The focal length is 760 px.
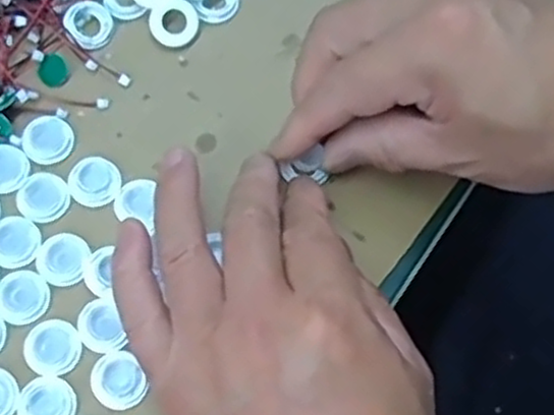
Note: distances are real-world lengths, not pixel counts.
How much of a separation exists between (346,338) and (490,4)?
0.410ft

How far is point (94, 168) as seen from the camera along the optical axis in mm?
330

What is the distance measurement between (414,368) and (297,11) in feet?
0.608

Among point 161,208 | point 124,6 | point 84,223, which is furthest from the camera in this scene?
point 124,6

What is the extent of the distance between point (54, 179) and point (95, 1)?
93 mm

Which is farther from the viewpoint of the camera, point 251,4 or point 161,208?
point 251,4

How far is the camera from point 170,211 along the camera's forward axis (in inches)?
11.30

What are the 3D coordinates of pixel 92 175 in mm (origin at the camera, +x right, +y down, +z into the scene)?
(-81, -14, 329)

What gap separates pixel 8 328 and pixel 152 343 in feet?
0.227

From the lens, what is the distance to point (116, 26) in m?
0.360

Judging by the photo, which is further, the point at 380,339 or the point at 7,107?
the point at 7,107

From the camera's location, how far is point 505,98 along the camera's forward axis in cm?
27.3

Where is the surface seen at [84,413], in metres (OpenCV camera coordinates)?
(-0.076, 0.082, 0.293)

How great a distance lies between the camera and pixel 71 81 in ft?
1.142

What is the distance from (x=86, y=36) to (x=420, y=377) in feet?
0.706

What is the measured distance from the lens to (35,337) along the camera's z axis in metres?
0.300

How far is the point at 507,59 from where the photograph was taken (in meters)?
0.271

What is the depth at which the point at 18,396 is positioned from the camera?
11.51 inches

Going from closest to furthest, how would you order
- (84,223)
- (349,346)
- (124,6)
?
(349,346), (84,223), (124,6)

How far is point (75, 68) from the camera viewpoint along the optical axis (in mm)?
350

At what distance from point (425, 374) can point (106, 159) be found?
16.3 centimetres

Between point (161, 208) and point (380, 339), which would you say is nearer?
point (380, 339)

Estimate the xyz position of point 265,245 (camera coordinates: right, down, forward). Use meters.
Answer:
(-0.004, 0.014, 0.278)
